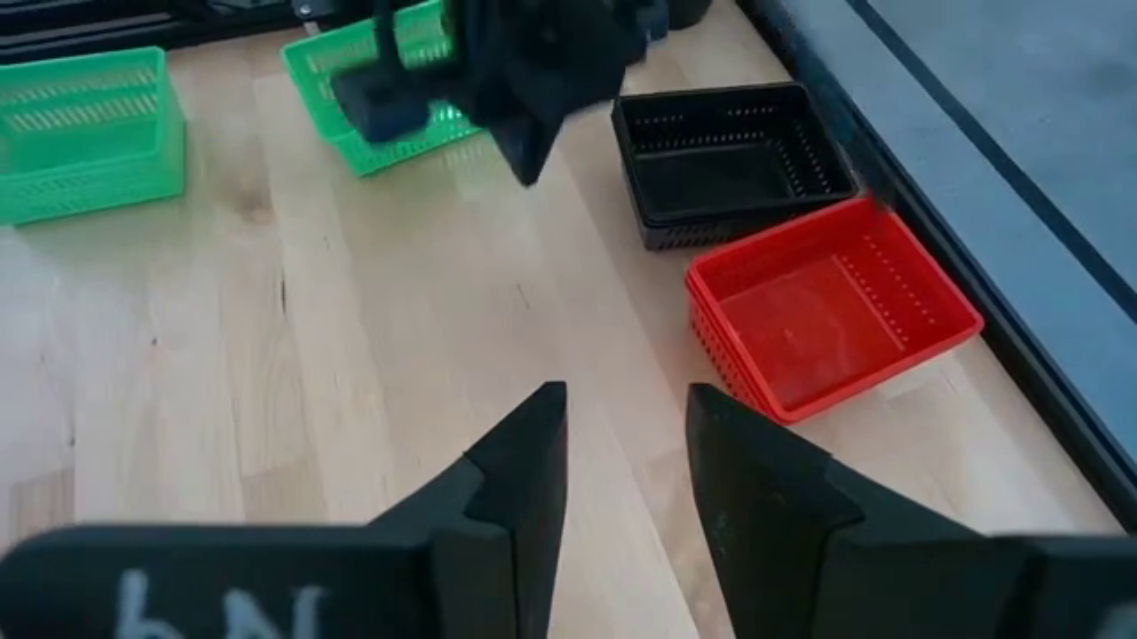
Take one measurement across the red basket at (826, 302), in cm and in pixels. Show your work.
True size ≈ 16.1 cm
Edges: (710, 357), (927, 254)
Size in pixels = √((927 - 710)² + (357 - 254)²) = 240 px
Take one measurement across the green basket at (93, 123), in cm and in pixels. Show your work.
True size ≈ 11.7 cm
Edges: (77, 56), (97, 208)
Size in pixels = √((97 - 77)² + (208 - 56)²) = 153 px
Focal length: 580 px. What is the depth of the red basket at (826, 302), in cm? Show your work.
Depth = focal length × true size / size in pixels = 580 × 16.1 / 240 = 38.9 cm
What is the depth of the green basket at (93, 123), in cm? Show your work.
Depth = focal length × true size / size in pixels = 580 × 11.7 / 153 = 44.4 cm
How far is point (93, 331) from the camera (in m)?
0.40
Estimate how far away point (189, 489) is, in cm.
35.3
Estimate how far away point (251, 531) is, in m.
0.04
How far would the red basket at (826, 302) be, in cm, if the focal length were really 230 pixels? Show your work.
Depth = focal length × true size / size in pixels = 230 × 16.1 / 240 = 15.4 cm
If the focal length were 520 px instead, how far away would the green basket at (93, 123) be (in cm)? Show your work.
Depth = focal length × true size / size in pixels = 520 × 11.7 / 153 = 39.8 cm
